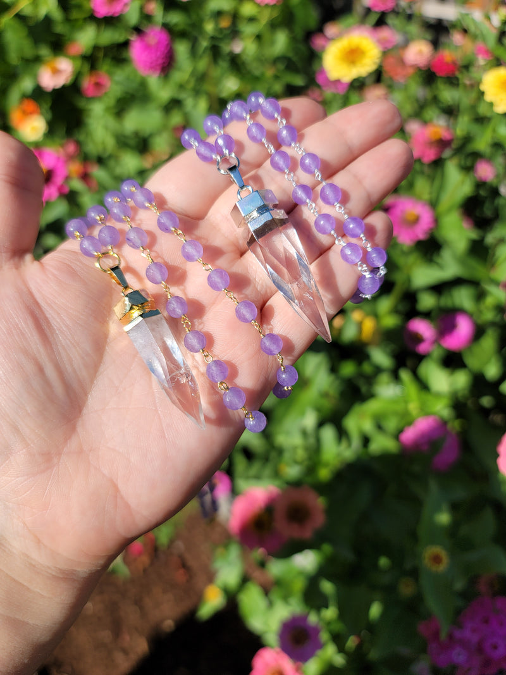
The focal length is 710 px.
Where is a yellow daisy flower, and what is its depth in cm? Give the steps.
Location: (351, 57)
Opposite edges: (323, 66), (380, 49)
Size in pixels = √((380 - 323)² + (66 - 49)²) = 59 px
Physical size ≈ 6.2 cm
Distance = focal length · physical size / size in pixels = 710 · 6.2 / 59 = 74.6 cm
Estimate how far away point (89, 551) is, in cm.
54.2
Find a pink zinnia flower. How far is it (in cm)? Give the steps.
Location: (256, 519)
Opposite edges: (251, 487), (267, 552)
Size in pixels = √((267 - 251)² + (552 - 487)²) = 67 px
Physical size ≈ 6.4 cm
Distance = focal length · physical size / size in pixels = 710 · 6.4 / 67 = 67.8 cm
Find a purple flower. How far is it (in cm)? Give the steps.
Location: (300, 638)
Opposite edges: (293, 616), (306, 660)
Size in pixels = √((306 - 293)² + (660 - 616)²) = 46 px
Physical size ≈ 4.4 cm
Distance = focal length · physical size / size in pixels = 710 · 4.4 / 46 = 67.9 cm
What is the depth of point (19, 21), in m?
0.774
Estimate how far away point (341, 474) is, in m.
0.691
